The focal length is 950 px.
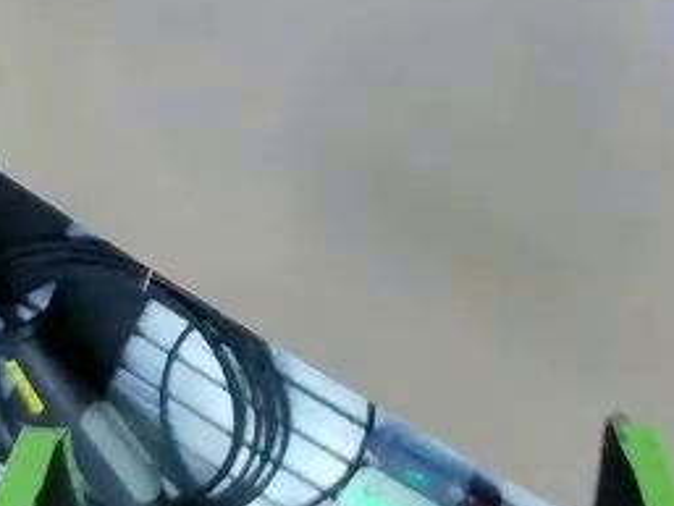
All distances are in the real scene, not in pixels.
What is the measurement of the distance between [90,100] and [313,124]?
103 millimetres

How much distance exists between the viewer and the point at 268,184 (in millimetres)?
405

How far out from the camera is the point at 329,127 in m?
0.390

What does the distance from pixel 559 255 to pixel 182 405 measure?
32.1 cm

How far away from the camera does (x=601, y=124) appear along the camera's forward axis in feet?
1.196

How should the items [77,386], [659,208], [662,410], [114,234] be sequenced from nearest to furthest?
1. [659,208]
2. [662,410]
3. [114,234]
4. [77,386]

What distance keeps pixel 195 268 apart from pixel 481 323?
129mm

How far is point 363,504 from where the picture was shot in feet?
1.982

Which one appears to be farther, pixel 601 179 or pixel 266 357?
pixel 266 357

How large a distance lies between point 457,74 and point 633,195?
0.086 m

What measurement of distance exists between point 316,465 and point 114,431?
0.132 meters

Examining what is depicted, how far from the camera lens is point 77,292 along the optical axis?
594 mm

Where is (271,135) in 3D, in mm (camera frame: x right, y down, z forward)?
(-27, -49, 397)

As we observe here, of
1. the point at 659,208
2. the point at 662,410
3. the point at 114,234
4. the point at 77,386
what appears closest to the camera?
the point at 659,208

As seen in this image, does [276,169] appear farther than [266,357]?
No

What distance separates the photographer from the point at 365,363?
16.62 inches

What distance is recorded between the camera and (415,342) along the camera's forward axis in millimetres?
414

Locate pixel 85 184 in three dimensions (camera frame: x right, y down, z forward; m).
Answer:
(-0.115, -0.030, 0.425)

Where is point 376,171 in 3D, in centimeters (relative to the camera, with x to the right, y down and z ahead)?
(1.6, -3.3, 39.2)

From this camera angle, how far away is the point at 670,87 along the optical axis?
13.94 inches

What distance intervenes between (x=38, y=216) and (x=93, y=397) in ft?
0.397

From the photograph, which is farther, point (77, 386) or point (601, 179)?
point (77, 386)

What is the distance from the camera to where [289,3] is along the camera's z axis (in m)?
0.376
